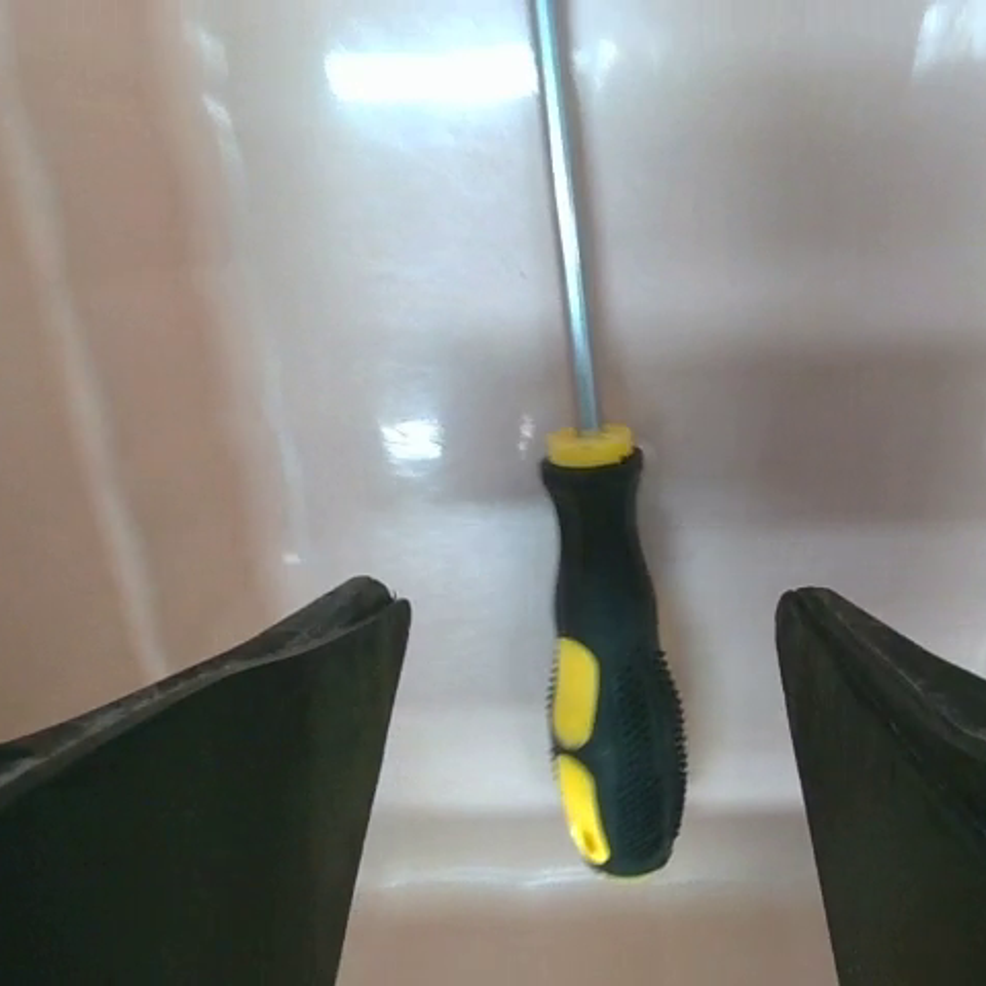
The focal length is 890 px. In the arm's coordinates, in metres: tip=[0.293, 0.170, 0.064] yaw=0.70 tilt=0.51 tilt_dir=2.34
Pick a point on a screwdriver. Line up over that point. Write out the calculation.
Screwdriver: pixel (619, 750)
Going straight down, the gripper lands at: (595, 537)
Error right in the image ≈ 0.005 m
Error up in the image ≈ -0.045 m
Image right, in the arm's axes = (cos(yaw), sin(yaw)) = (cos(0.70), sin(0.70)) = (0.765, 0.644)
Image up, in the arm's axes = (-sin(yaw), cos(yaw)) = (-0.644, 0.765)
Move = error right * image right + error up * image up = 0.005 * (0.765, 0.644) + (-0.045) * (-0.644, 0.765) = (0.033, -0.031) m
New position = tip + move = (0.293, 0.170) + (0.033, -0.031) = (0.326, 0.139) m
Length of the move = sqrt(0.033^2 + (-0.031)^2) = 0.045 m
Lined up already (within 0.02 m)? 0.045 >= 0.02, so no
